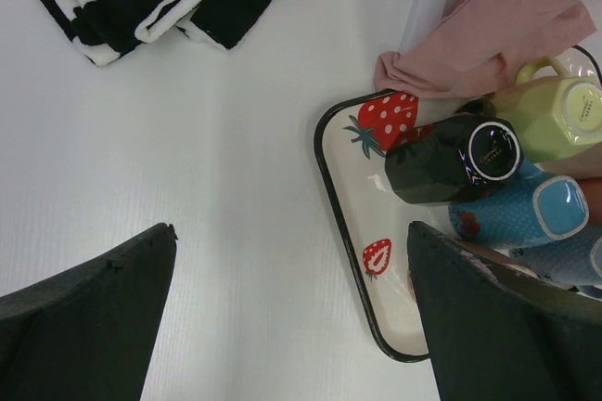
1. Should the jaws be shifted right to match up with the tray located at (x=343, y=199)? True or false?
true
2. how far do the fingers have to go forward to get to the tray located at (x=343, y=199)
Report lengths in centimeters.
~15.9 cm
